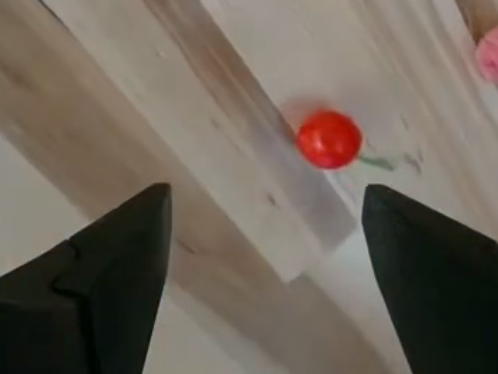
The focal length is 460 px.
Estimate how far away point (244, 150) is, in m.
0.189
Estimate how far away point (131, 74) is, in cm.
17.0
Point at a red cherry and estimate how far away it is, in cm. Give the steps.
Position in the image: (328, 139)
Edges: (307, 118), (350, 161)
Span in pixels = √((350 − 307)² + (161 − 118)²) = 61 px
Actual span ≈ 2.4 cm
Distance = focal length × actual span ÷ span in pixels = 460 × 2.4 ÷ 61 = 18.1 cm
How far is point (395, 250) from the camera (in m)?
0.090
